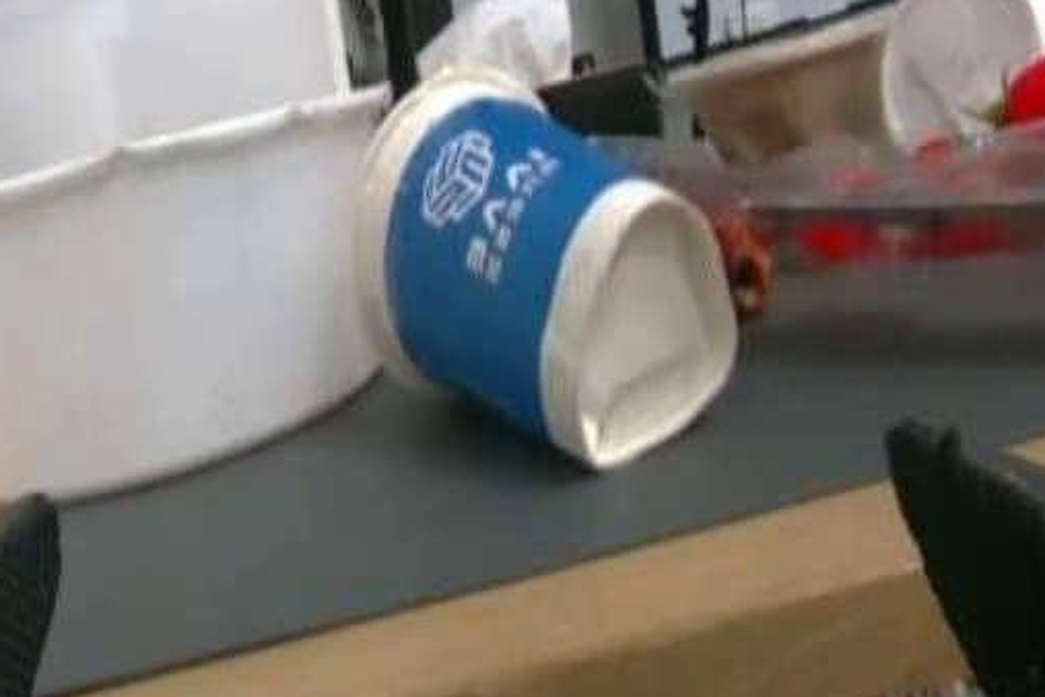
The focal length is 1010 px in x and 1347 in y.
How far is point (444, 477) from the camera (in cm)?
29.8
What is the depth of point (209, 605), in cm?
25.5
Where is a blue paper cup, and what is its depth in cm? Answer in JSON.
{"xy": [538, 283], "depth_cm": 27.1}
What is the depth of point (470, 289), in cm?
29.3
